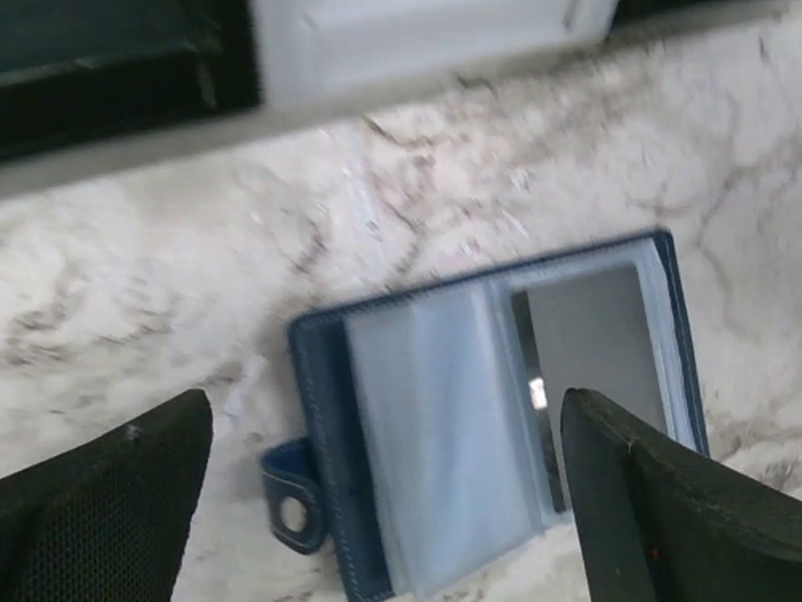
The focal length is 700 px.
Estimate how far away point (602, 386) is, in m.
0.26
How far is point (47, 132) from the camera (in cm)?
18.2
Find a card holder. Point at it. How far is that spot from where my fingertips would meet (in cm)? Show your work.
Where the fingertips would meet: pixel (385, 404), depth ≈ 14.9 cm
Card holder: pixel (415, 473), depth ≈ 22.4 cm
Ahead = object depth - fingertip depth = 22.4 - 14.9 = 7.5 cm
Right of the fingertips ≈ 0.6 cm
Down from the fingertips ≈ 3.1 cm
Total distance = sqrt(ahead^2 + right^2 + down^2) = sqrt(7.5^2 + 0.6^2 + 3.1^2) = 8.1 cm
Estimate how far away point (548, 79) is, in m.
0.27
